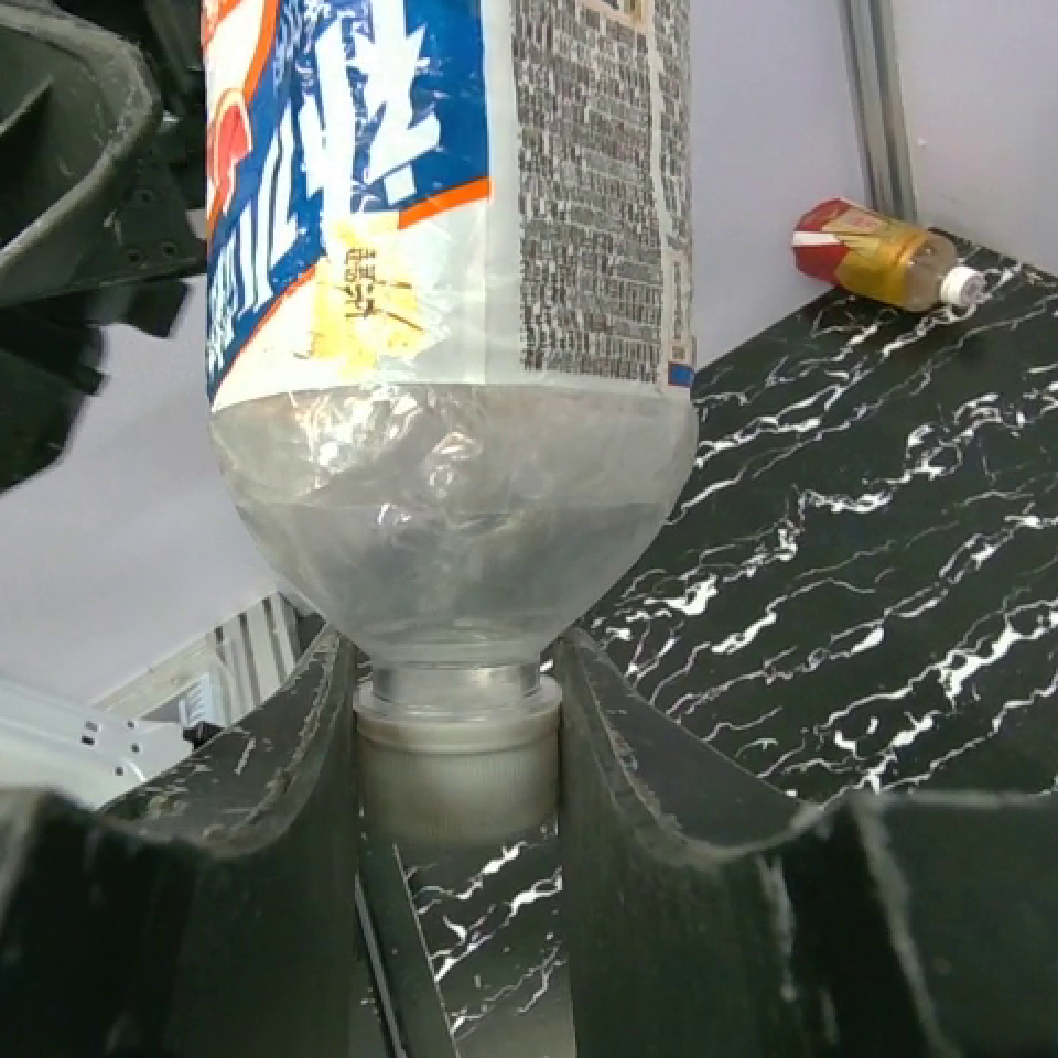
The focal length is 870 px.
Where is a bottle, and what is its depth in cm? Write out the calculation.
Pixel: (882, 258)
Opposite edges: (797, 227), (981, 294)
Size in pixels = sqrt((981 - 797)^2 + (294 - 227)^2) = 196 px
Actual size ≈ 18.3 cm
Distance from the camera = focal length * actual size / size in pixels = 870 * 18.3 / 196 = 81.2 cm
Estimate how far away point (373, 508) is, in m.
0.10
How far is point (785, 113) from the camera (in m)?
0.76
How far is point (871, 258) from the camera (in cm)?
75.6
